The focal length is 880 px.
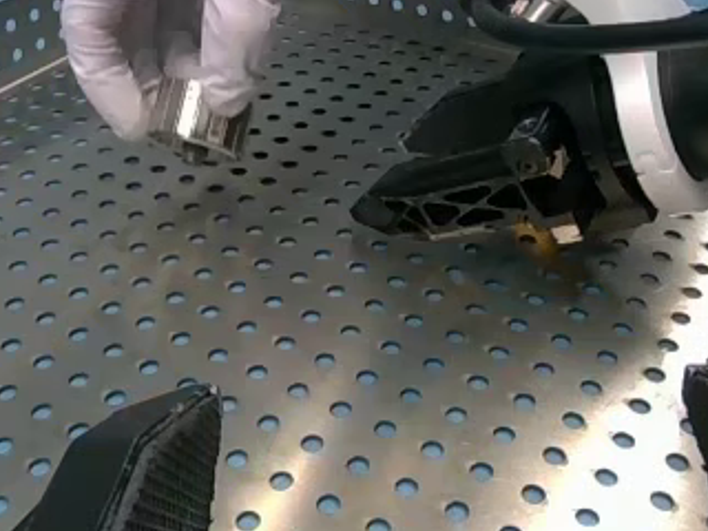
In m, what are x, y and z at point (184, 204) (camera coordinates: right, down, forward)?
(-0.065, -0.023, 0.343)

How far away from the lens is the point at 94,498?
0.076 meters

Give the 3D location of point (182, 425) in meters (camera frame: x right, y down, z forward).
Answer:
(-0.018, 0.017, 0.092)

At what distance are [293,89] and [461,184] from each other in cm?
16.3

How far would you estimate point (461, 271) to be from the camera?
0.305 meters

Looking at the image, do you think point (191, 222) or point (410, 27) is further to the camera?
point (410, 27)

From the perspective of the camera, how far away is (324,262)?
1.016ft

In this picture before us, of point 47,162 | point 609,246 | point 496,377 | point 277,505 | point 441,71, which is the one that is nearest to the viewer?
point 277,505

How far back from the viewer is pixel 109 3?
0.294 m

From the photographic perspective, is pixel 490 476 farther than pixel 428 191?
No

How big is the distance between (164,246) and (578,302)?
14.8cm

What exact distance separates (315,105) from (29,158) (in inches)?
4.97

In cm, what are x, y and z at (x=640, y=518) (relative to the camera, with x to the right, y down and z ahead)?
(7.2, 6.4, 21.8)

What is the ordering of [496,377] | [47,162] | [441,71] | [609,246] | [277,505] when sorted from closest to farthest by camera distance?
[277,505]
[496,377]
[609,246]
[47,162]
[441,71]

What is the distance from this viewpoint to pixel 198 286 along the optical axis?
302 millimetres

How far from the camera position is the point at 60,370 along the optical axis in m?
0.271

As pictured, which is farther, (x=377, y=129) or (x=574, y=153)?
(x=377, y=129)

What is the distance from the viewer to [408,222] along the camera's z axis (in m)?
0.311

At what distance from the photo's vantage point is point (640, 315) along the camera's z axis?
0.280 metres

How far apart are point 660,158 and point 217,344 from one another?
14.3 cm

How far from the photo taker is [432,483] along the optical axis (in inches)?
9.02

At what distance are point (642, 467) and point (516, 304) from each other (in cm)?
7.4
